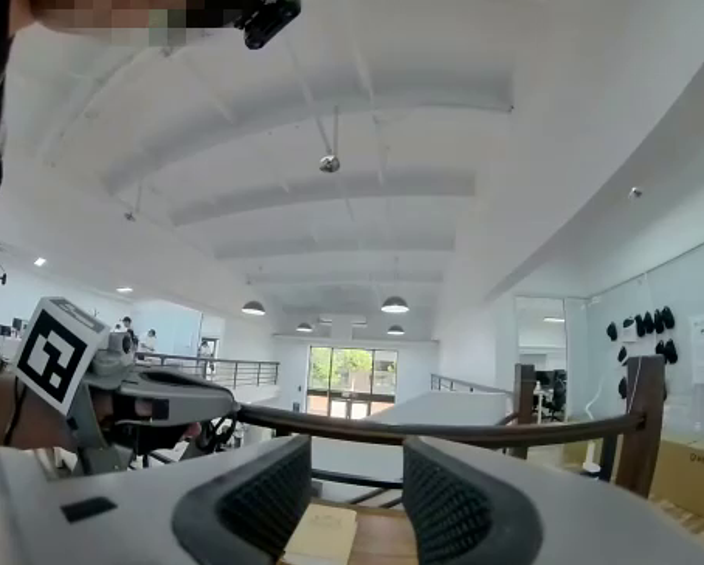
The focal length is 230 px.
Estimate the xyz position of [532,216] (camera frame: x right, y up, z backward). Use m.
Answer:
(1.468, 0.587, -1.649)

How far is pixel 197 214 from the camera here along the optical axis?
12.962 feet

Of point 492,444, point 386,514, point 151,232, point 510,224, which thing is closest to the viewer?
point 386,514

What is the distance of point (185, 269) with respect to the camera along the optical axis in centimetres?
479.0

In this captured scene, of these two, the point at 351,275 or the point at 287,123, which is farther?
the point at 351,275

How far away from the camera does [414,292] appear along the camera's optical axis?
5.868m

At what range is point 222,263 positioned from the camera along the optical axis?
17.479ft

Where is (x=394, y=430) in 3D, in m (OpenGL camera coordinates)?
(0.150, -0.514, -0.712)

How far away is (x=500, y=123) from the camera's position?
6.709 feet

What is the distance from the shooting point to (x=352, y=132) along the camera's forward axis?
259.3 cm

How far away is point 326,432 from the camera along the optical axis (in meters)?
0.747

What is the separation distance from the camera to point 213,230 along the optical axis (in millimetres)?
4440

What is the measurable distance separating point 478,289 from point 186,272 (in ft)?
19.107

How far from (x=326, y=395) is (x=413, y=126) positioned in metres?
5.607

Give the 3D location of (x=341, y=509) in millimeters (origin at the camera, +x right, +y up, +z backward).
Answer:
(-34, -665, -503)

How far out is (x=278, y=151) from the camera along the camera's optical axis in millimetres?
2856

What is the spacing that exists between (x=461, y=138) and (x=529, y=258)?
167.9 centimetres

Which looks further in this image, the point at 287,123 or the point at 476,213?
the point at 476,213

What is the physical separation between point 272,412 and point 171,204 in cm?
456.2

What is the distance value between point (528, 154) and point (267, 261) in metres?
5.067

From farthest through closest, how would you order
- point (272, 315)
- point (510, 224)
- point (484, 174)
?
point (272, 315)
point (484, 174)
point (510, 224)

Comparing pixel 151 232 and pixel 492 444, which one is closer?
pixel 492 444

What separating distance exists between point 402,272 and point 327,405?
3.777 m
